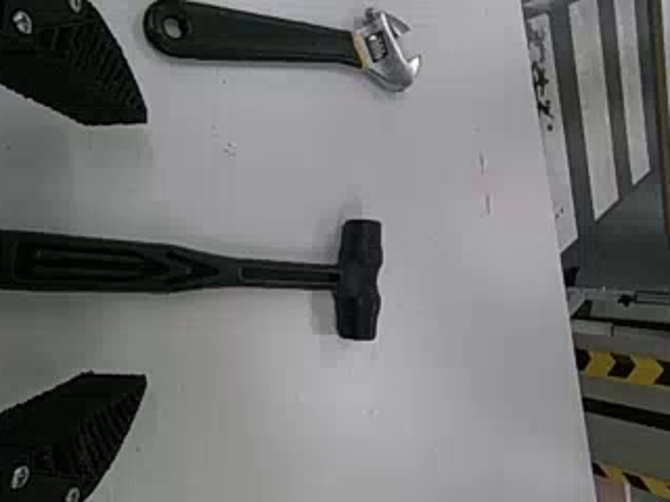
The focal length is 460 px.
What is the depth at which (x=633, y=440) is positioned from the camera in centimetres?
229.7

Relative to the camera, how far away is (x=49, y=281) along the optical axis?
0.155 meters

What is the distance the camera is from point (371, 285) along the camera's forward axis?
26.4 centimetres

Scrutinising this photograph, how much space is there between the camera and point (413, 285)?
331 millimetres

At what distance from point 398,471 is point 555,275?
12.05 inches

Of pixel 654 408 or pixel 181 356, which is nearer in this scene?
pixel 181 356

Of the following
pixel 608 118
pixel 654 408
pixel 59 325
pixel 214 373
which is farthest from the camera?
pixel 608 118

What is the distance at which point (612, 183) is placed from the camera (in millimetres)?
3167

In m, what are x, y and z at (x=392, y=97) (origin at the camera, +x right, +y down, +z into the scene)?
(0.039, -0.107, 0.316)

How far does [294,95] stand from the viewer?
253 millimetres

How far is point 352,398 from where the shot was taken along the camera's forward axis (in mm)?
286

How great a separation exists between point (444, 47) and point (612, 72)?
140.28 inches

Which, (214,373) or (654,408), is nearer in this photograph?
(214,373)

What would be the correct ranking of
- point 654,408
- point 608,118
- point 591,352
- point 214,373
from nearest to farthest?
point 214,373
point 654,408
point 591,352
point 608,118

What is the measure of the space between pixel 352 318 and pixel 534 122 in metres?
0.340

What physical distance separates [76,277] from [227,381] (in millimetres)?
93

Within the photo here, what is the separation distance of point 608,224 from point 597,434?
140.2 centimetres

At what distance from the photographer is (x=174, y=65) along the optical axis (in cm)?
20.4

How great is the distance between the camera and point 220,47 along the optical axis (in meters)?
0.210

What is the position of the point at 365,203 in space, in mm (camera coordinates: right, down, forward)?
(19, -31, 295)

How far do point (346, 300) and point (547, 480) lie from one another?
387 millimetres

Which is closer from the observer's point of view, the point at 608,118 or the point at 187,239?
the point at 187,239

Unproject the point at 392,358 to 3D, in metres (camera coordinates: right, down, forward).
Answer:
(0.039, 0.074, 0.314)
